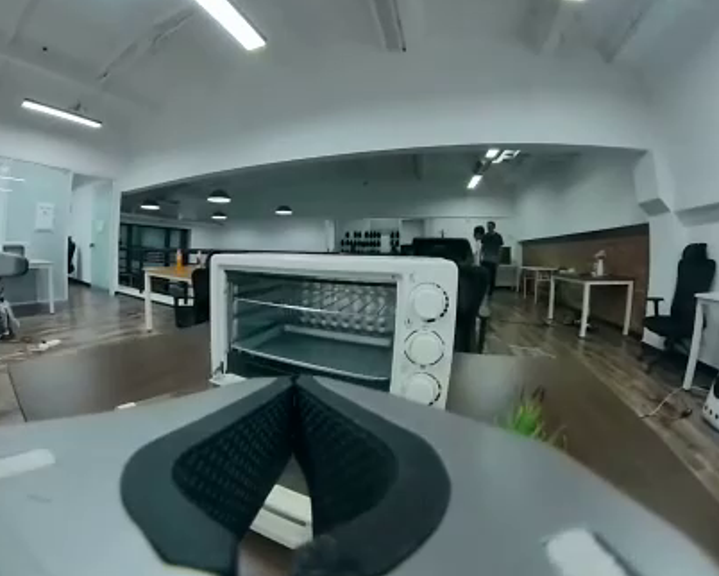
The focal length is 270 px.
Prompt: Is the oven at pixel (x=335, y=319) more remote from the camera than pixel (x=118, y=304)? Write 1 for yes and 0 for no.
Response: 0

Prompt: Estimate the camera's range to pixel (x=145, y=262). Answer in metres.
Response: 4.0 meters

Prompt: Pixel (x=124, y=158) — depth, in metres?
Response: 3.3 meters

